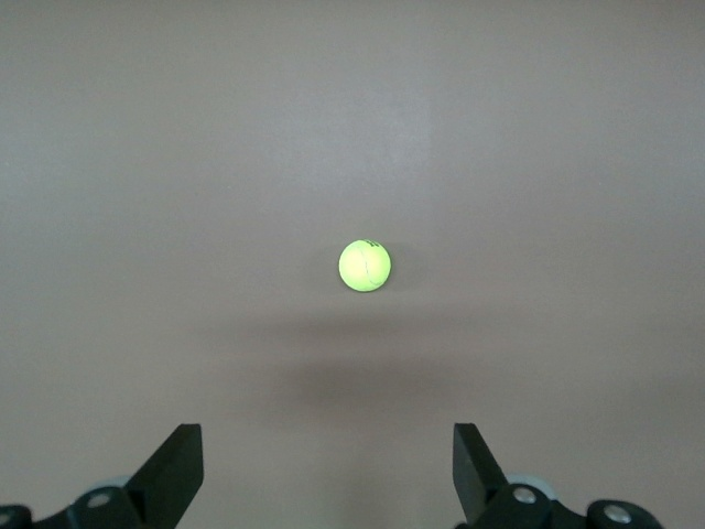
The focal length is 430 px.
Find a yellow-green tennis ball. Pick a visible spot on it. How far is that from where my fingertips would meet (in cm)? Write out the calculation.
Where the fingertips would meet: pixel (329, 430), depth ≈ 16.4 cm
Yellow-green tennis ball: pixel (366, 263), depth ≈ 52.2 cm
Ahead = object depth - fingertip depth = 52.2 - 16.4 = 35.8 cm
Right of the fingertips ≈ 2.3 cm
Down from the fingertips ≈ -6.9 cm
Straight-line distance = √(ahead² + right² + down²) = √(35.8² + 2.3² + (-6.9)²) = 36.5 cm
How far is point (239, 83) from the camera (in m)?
0.55
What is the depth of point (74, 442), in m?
0.62
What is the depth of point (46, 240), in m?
0.59
